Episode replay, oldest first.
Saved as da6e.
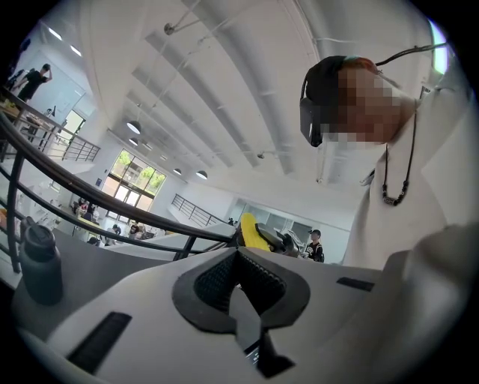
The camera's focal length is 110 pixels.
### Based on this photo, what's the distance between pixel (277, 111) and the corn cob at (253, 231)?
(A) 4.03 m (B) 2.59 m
B

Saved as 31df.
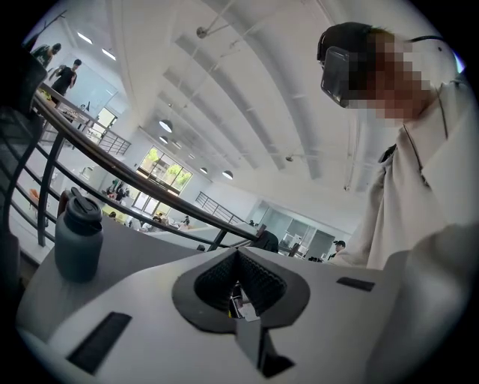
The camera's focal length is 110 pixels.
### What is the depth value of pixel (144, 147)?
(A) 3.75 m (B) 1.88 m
A

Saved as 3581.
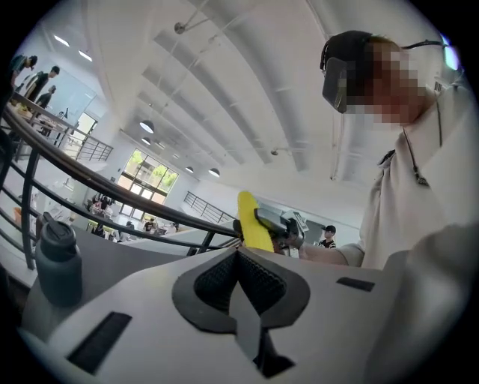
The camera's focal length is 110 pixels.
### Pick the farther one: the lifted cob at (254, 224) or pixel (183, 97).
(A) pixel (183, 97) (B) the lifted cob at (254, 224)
A

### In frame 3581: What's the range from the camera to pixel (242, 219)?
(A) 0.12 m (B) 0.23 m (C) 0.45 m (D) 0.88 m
B

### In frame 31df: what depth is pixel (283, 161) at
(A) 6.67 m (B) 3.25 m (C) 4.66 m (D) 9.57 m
B

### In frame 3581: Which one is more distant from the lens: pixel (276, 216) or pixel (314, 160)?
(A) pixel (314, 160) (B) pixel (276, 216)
A

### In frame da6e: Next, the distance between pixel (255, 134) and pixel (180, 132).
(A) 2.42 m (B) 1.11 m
A

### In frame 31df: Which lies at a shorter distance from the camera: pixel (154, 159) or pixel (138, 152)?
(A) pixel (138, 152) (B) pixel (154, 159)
A

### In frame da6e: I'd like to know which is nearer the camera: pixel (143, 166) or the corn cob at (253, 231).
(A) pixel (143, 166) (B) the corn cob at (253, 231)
B

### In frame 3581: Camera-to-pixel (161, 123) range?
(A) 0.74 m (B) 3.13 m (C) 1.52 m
B

